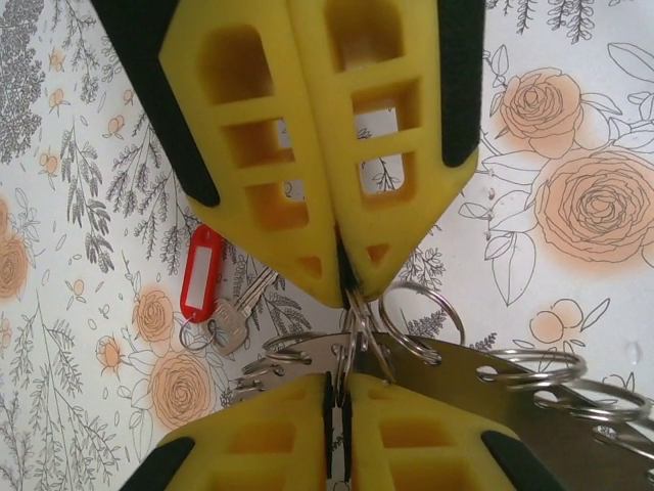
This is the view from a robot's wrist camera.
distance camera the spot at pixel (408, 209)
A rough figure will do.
Estimated at 7 cm.
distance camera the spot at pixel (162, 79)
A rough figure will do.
Estimated at 6 cm.
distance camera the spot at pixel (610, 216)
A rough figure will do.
Estimated at 13 cm.
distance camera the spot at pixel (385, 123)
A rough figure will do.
Estimated at 16 cm.
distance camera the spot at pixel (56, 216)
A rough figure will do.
Estimated at 25 cm.
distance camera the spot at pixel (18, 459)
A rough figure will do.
Estimated at 24 cm.
